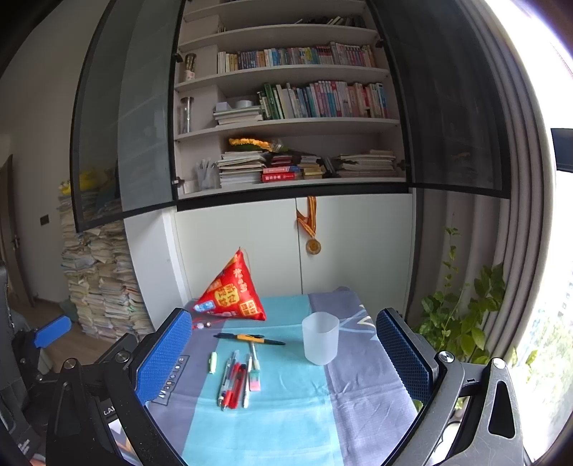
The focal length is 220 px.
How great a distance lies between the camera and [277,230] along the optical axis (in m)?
0.887

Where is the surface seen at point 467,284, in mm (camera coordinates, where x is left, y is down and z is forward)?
(-622, 133, 552)

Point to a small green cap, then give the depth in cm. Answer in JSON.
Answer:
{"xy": [213, 362], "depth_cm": 43.2}

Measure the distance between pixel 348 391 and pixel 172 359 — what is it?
14.85 inches

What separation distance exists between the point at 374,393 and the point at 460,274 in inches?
24.77

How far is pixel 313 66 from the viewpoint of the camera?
733 mm

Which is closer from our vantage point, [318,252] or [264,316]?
[264,316]

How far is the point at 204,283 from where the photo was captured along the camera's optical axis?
0.953 meters

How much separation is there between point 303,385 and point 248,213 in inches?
26.17

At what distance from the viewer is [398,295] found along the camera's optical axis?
0.975 m

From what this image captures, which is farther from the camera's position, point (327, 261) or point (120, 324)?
point (120, 324)

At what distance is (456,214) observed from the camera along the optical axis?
0.650 meters

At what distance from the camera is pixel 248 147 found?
0.904 metres

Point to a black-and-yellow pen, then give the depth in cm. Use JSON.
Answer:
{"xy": [251, 338], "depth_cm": 50.8}

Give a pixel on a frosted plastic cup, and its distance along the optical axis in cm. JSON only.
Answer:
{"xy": [321, 342], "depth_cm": 40.3}

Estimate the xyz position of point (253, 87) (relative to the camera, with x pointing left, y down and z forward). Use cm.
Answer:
(15.4, -79.5, 90.2)

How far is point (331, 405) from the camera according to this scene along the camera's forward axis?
1.024 feet

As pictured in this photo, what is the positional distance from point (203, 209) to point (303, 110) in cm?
64.4

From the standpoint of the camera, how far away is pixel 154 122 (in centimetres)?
69.2

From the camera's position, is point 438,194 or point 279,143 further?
point 279,143
